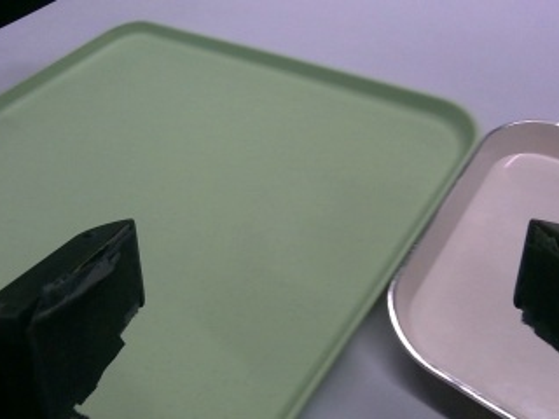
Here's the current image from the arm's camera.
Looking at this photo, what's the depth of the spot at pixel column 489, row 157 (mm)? around 203 millimeters
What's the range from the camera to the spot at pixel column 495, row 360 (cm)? around 14.6 centimeters
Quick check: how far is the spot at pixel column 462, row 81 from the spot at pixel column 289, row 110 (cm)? around 12.1 centimeters
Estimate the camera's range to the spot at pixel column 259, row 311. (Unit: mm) around 178 millimeters
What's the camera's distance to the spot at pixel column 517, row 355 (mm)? around 146 millimeters
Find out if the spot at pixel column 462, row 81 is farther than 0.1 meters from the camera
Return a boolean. true
